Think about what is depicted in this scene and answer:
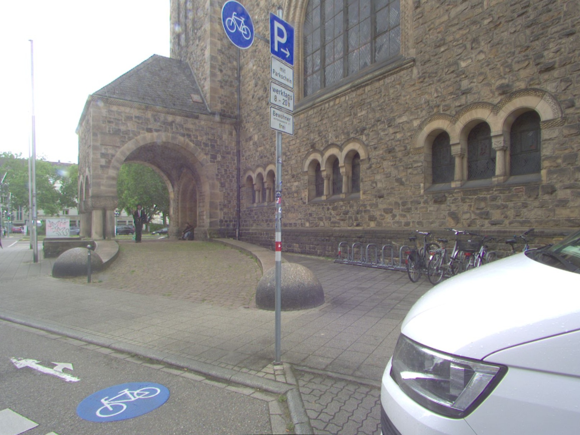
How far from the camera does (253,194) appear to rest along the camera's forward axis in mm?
18920

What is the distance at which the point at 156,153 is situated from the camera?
20.4 metres

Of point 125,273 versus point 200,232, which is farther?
point 200,232

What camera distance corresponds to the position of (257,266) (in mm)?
10732

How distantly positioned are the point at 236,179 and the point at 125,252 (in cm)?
751

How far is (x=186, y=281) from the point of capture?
29.3 feet

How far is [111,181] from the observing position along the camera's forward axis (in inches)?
621

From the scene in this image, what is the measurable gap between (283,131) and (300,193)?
11.1m

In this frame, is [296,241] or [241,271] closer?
[241,271]

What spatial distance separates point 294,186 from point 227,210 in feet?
17.0

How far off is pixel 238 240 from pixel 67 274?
8.40 m

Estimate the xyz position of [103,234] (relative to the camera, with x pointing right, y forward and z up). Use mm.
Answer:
(-8340, 15736, -742)

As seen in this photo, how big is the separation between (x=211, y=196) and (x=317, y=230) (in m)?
7.14

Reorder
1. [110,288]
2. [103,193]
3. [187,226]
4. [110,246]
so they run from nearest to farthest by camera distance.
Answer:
[110,288] < [110,246] < [103,193] < [187,226]

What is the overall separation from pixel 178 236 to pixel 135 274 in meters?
12.8

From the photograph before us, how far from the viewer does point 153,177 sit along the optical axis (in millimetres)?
64580

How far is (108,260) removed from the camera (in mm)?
10898

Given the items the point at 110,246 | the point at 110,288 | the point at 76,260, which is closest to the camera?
the point at 110,288

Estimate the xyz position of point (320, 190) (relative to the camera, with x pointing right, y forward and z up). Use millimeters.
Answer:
(1223, 14653, 1054)

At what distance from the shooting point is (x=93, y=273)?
9982mm

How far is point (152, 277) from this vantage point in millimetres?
9380

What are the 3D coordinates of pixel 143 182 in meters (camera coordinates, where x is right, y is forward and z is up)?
(-27.05, 65.09, 6.14)

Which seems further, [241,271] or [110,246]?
[110,246]
